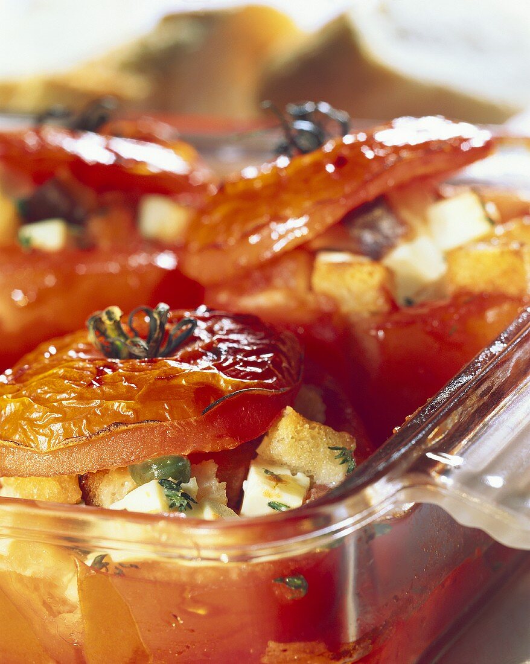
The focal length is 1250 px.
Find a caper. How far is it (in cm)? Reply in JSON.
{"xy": [162, 469], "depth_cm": 23.1}
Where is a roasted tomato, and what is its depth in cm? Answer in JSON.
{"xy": [320, 192], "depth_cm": 28.8}
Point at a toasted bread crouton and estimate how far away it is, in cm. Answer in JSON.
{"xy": [306, 447], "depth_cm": 23.6}
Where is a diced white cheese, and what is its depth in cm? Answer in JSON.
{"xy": [151, 497], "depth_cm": 22.6}
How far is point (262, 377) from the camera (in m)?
0.240
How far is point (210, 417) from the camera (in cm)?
23.0
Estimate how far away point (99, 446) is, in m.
0.228
